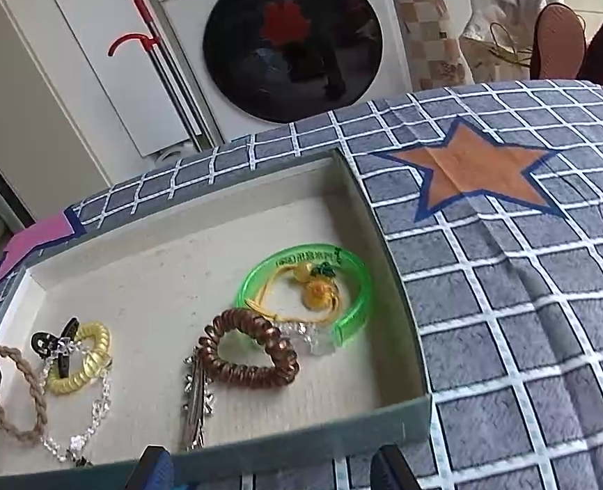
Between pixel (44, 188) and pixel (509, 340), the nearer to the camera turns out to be pixel (509, 340).
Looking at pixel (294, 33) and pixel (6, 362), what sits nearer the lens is pixel (6, 362).
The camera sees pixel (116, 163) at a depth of 1.12 m.
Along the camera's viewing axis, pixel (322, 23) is 1.10 m out.
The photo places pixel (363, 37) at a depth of 1.14 m.
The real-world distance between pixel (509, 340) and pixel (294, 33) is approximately 1.13 m.
